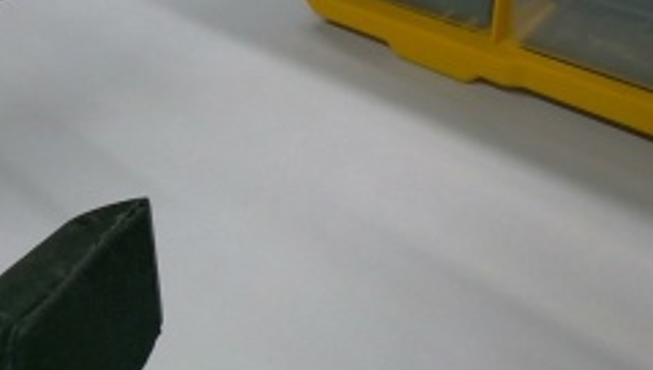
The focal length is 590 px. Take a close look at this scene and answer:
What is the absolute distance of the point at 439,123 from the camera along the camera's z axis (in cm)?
30.4

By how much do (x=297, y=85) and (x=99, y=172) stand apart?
117 mm

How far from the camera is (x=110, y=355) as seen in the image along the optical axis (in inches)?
3.18

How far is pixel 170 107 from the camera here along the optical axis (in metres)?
0.34

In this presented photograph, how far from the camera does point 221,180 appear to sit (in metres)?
0.29

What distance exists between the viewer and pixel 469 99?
31.6 cm

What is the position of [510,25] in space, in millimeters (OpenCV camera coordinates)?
(95, -82, 301)

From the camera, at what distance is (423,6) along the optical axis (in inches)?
13.20

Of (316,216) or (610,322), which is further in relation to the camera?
(316,216)

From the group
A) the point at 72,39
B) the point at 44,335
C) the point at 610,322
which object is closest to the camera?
the point at 44,335

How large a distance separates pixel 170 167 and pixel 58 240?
0.737ft

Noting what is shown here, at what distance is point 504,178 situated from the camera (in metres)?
0.27

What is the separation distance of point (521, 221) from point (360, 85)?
130 millimetres

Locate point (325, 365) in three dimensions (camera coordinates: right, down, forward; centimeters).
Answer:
(0.0, 6.5, 21.1)

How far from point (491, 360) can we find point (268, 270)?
9.5 centimetres

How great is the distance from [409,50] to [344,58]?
0.137 feet

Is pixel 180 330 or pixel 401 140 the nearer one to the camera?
pixel 180 330

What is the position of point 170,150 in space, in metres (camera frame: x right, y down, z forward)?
(-0.080, -0.018, 0.311)

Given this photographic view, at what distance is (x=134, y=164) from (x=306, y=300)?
128 millimetres

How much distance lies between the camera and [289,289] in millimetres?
238

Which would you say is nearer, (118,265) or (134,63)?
(118,265)

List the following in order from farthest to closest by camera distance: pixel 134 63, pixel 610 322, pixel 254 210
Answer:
pixel 134 63, pixel 254 210, pixel 610 322

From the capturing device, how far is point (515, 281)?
228 millimetres
